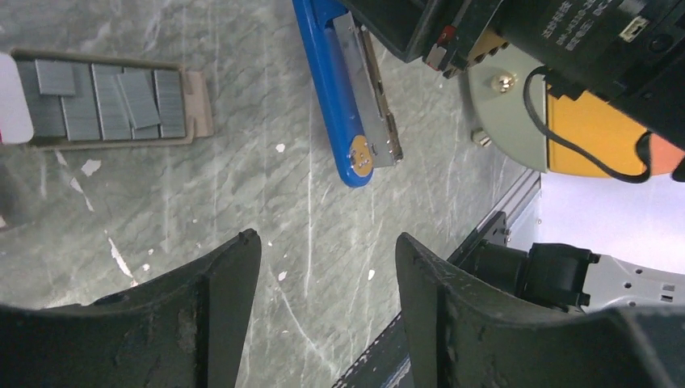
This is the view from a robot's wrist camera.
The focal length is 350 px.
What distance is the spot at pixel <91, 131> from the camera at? around 16 cm
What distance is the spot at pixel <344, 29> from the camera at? around 20 cm
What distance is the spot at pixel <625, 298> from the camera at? around 35 cm
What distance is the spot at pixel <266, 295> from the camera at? around 25 cm
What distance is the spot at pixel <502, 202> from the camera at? around 56 cm
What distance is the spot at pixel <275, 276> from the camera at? around 26 cm
